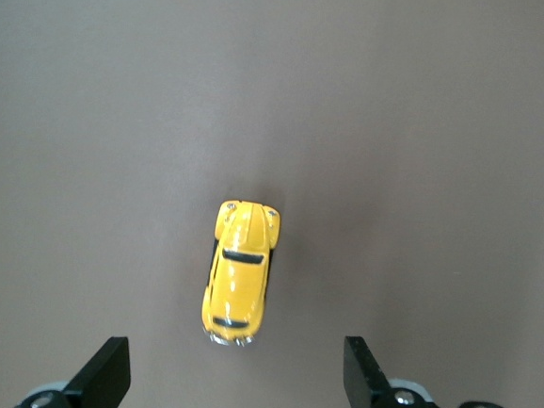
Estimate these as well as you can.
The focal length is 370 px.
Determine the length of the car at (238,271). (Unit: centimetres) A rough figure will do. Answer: approx. 11 centimetres
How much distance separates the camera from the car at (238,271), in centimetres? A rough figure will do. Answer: approx. 26 centimetres
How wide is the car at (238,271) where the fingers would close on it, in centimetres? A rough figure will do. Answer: approx. 4 centimetres
